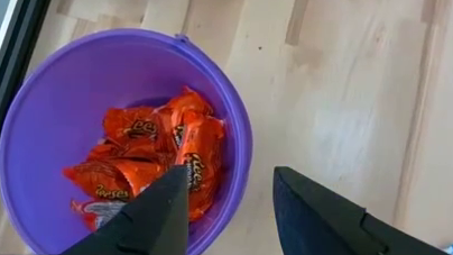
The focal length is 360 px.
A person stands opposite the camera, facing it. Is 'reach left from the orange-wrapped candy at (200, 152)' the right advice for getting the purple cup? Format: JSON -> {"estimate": "no"}
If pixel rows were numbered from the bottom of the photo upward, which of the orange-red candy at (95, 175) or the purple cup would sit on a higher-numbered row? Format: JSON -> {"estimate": "the purple cup"}
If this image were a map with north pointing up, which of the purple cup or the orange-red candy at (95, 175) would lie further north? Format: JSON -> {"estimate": "the purple cup"}
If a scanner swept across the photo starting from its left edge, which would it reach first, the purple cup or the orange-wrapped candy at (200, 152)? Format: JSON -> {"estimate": "the purple cup"}
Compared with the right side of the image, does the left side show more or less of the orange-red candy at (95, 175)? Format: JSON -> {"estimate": "more"}
